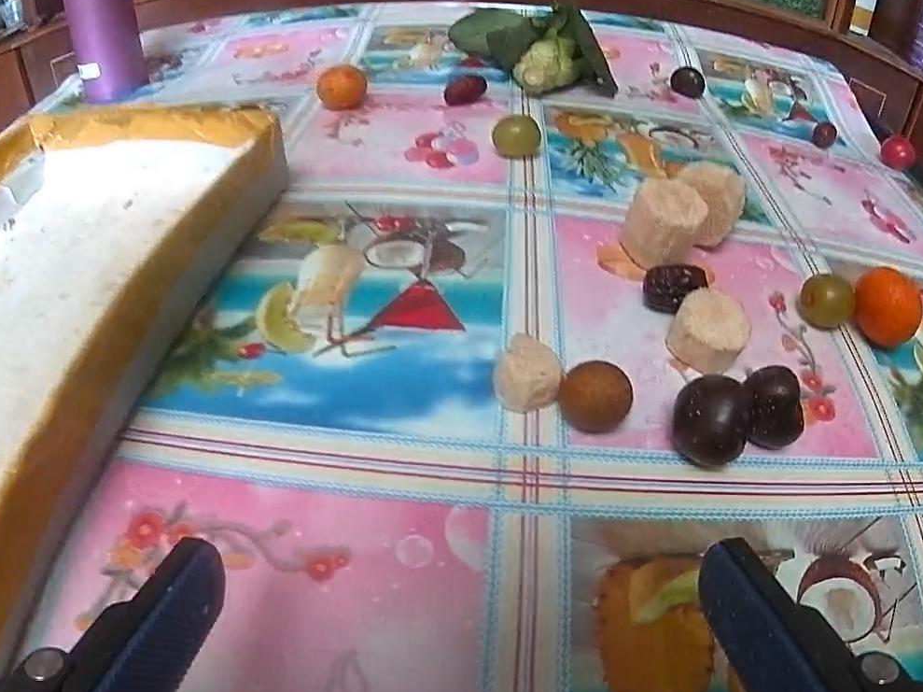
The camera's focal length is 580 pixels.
### Horizontal direction for moving the small orange at [342, 86] to the brown round fruit at [595, 394]? (left/right)
Right.

### Is the brown round fruit at [595, 394] skinnier than 5 centimeters?
Yes.

### To bring the small orange at [342, 86] to the pale block at [525, 374], should the robot move it toward the left or the right side of the image?
Right.

### From the camera's point of view, does the pale block at [525, 374] need to move closer or farther to get to the small orange at [342, 86]?
Farther.

### Looking at this image, is the pale block at [525, 374] narrow enough for a gripper whose fingers open to 1 centimeter?
No.

### depth check: moving the brown round fruit at [595, 394] to the small orange at [342, 86], does it go closer to the camera or farther from it?
Farther.

